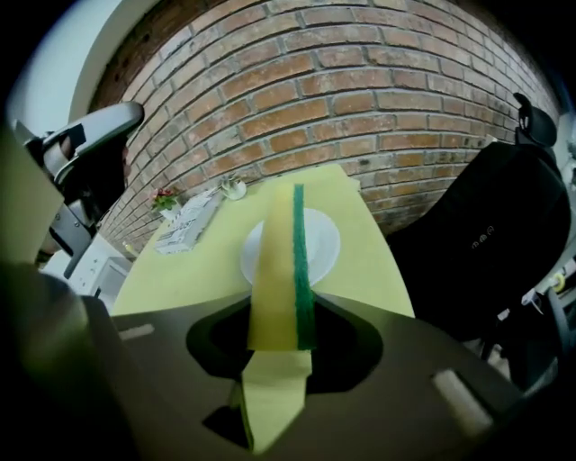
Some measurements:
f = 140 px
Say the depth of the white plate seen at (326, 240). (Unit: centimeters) around 18.6cm
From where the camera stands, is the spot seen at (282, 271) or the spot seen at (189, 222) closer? the spot seen at (282, 271)
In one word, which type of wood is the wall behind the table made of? Brick
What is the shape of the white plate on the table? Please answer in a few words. Round
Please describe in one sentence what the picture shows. A gripper holds a yellow and green sponge in front of a pale yellow table bearing a plate, small plants and a folded patterned item, with dark chairs on either side.
